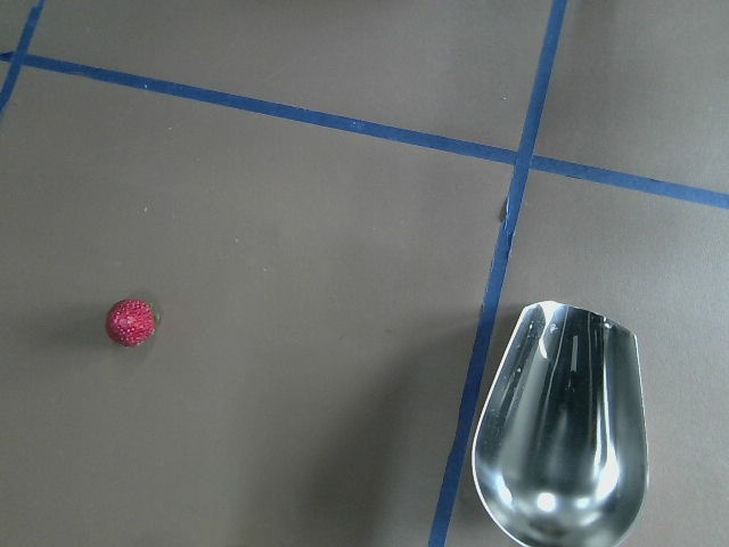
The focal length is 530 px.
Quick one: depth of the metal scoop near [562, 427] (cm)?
The camera is 32.5 centimetres from the metal scoop near [562, 427].
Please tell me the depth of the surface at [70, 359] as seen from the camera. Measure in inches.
That's 14.8 inches.
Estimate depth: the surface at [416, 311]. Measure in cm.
Around 35.8 centimetres.
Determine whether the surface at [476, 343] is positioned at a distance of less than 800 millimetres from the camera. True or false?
True.
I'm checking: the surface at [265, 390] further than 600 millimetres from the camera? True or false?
False.
